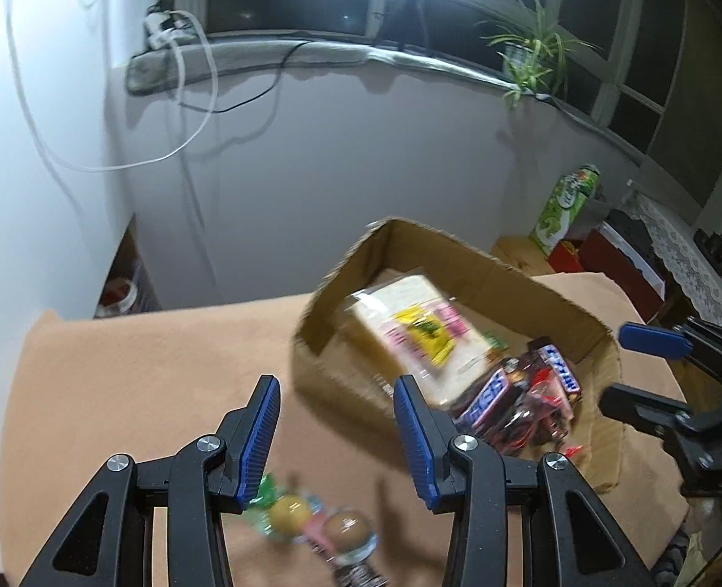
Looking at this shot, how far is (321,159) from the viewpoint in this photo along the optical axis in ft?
1.919

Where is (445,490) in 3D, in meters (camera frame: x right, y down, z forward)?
(0.021, 0.047, 0.063)

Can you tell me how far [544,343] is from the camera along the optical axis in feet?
0.860

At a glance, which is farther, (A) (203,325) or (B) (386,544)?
(A) (203,325)

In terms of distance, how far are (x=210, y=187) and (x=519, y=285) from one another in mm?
569

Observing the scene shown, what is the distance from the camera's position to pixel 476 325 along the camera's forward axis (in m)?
0.292

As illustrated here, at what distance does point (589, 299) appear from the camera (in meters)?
0.367

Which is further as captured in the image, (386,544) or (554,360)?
(554,360)

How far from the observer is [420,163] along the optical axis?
64.8cm

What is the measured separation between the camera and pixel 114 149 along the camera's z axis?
400 mm

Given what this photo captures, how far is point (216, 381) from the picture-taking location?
0.211 metres

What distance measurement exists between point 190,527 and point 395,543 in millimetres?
169

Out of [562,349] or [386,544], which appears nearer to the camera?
[386,544]

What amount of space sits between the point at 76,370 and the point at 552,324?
44.0 cm

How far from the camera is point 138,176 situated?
18.88 inches

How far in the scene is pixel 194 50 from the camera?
349 mm

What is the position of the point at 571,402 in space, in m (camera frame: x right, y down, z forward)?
(0.187, 0.093, 0.220)

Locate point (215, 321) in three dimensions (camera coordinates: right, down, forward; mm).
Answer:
(-122, 23, 245)

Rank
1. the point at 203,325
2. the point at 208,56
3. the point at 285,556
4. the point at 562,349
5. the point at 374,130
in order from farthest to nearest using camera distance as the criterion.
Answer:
1. the point at 374,130
2. the point at 208,56
3. the point at 562,349
4. the point at 203,325
5. the point at 285,556

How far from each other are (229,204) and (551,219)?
35.39 inches

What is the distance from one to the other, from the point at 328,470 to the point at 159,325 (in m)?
0.182

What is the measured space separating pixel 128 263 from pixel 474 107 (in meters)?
0.846

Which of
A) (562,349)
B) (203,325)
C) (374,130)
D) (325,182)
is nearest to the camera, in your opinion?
(203,325)
